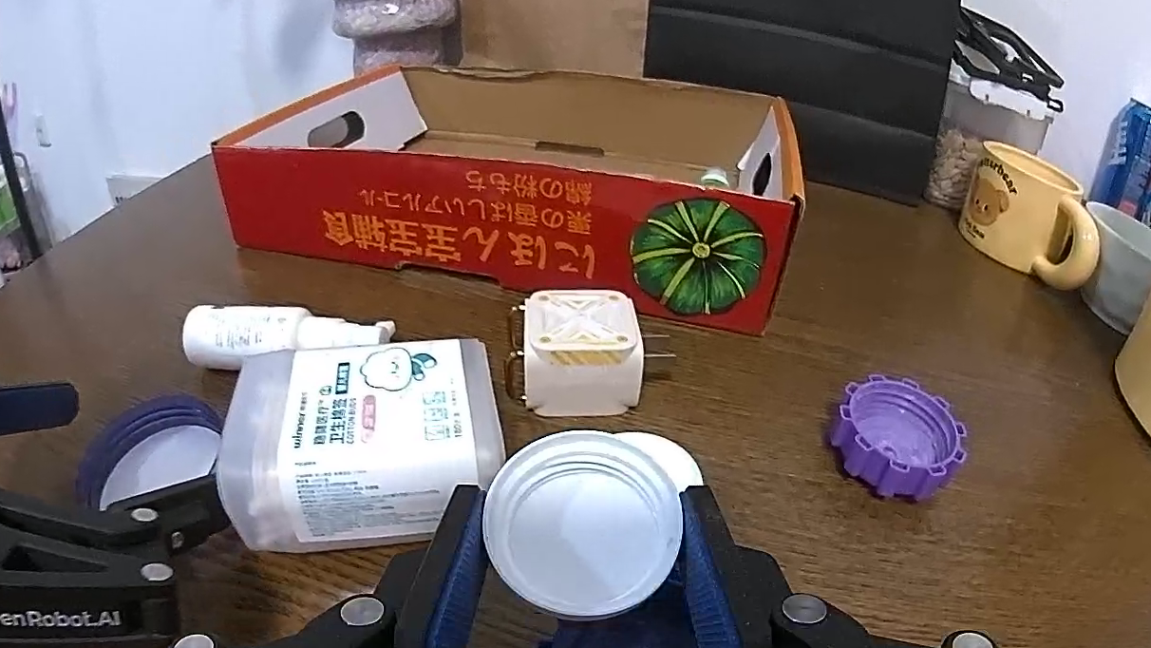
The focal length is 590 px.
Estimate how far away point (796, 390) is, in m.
0.237
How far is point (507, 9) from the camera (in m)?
0.497
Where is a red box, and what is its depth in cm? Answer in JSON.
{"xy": [546, 180], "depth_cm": 24.3}
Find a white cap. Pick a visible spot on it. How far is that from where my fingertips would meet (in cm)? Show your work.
Where the fingertips would meet: pixel (588, 507), depth ≈ 12.9 cm
White cap: pixel (583, 514), depth ≈ 11.3 cm
Forward = object depth − fingertip depth = 11.3 − 12.9 = -1.6 cm
Right of the fingertips ≈ -0.1 cm
Down from the fingertips ≈ -0.3 cm
Distance = √(forward² + right² + down²) = √((-1.6)² + (-0.1)² + (-0.3)²) = 1.6 cm
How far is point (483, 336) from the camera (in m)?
0.259
